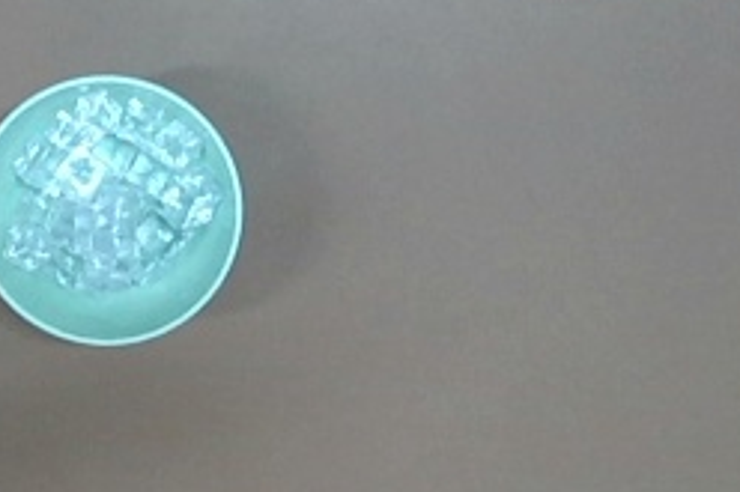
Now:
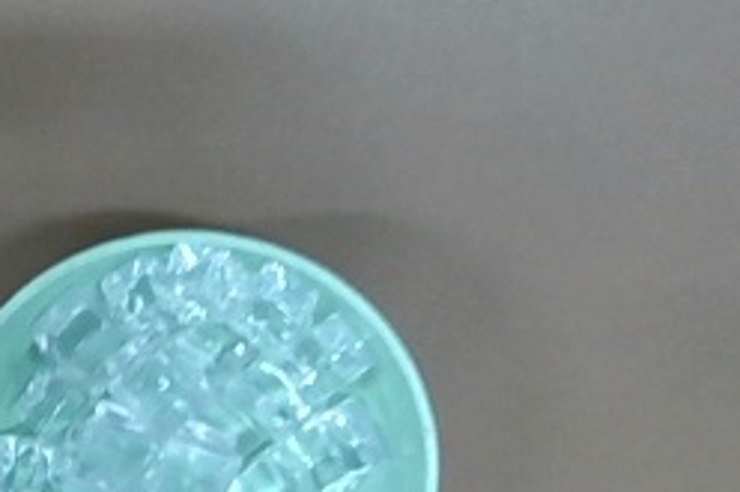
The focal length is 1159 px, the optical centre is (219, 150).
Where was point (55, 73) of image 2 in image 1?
[0, 32]
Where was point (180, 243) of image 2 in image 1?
[79, 95]
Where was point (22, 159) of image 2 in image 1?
out of view
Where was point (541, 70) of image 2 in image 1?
out of view
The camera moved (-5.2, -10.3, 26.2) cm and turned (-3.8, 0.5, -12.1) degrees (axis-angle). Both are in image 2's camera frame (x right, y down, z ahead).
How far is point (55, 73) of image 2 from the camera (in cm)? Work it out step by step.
In image 1: (0, 32)
Lens distortion: small
Corrected for the turn = (0, 32) rotated by (3.8, -0.5, 12.1) degrees = (25, -91)
Parallax in y = -91 - 73 = -164 px
Pixels from centre = -91 - 150 = -241 px
Depth = (focal length × move down - pixels from centre × move ahead) / parallax = (1159 × (-10.3) - (-241) × 26.2) / (-164) = (-11937.7 - (-6314.2)) / (-164) = -5623.5 / (-164) = 34.3 cm
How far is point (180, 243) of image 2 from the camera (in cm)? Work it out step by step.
In image 1: (79, 95)
Lens distortion: small
Corrected for the turn = (79, 95) rotated by (3.8, -0.5, 12.1) degrees = (91, -11)
Parallax in y = -11 - 243 = -254 px
Pixels from centre = -11 - 150 = -161 px
Depth = (focal length × move down - pixels from centre × move ahead) / parallax = (1159 × (-10.3) - (-161) × 26.2) / (-254) = (-11937.7 - (-4218.2)) / (-254) = -7719.5 / (-254) = 30.4 cm
